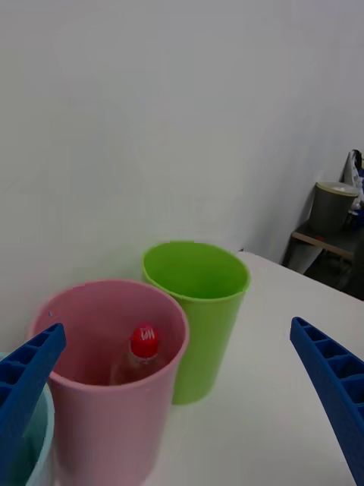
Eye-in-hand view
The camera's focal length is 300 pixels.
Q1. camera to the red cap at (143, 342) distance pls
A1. Roughly 31.7 cm

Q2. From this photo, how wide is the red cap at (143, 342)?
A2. Roughly 2.8 cm

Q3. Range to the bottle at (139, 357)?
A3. Roughly 32.1 cm

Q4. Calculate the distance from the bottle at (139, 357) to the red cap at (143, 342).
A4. Roughly 1.9 cm

